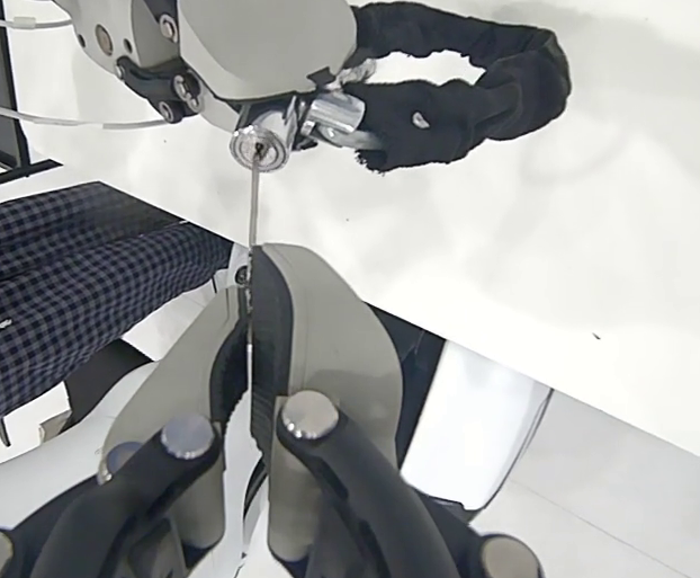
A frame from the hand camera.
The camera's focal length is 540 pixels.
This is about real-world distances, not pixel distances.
From pixel [395, 249], how far is pixel [562, 497]? 102.1 cm
How far into the scene is pixel [395, 249], counting from the camera? 52.0 cm
Say whether pixel [334, 576] is located less than 10 cm from the camera that shot this. Return a boolean. true
Need to know the nearer one: pixel [211, 460] or pixel [598, 62]. pixel [211, 460]
Does pixel [606, 380] or pixel [674, 240] sit farther from the camera? pixel [606, 380]
Distance of pixel [562, 497] from camera < 210 cm? Return a boolean. true
Find the distance between pixel [606, 380] and pixel [674, 240]. 13.1 cm
